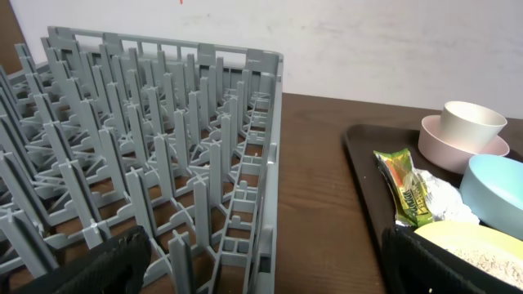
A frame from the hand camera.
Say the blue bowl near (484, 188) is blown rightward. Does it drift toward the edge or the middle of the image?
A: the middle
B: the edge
B

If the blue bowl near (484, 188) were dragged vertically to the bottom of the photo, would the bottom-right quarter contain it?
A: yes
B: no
A

